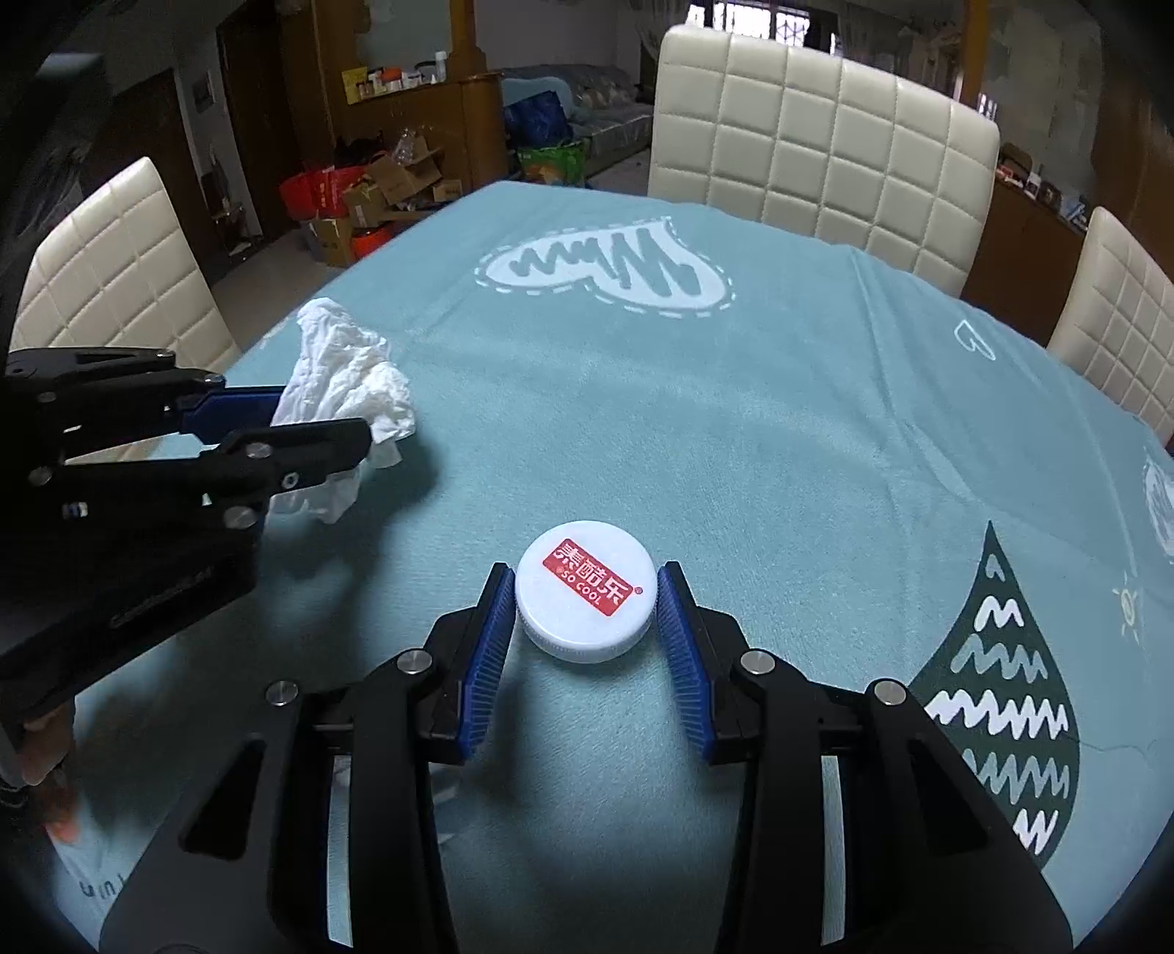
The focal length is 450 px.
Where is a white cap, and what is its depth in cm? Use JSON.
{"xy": [585, 588], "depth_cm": 11.3}
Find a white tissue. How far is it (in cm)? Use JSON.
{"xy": [344, 376], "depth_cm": 13.4}
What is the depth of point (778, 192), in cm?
39.7
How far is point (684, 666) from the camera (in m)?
0.09
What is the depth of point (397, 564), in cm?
14.9
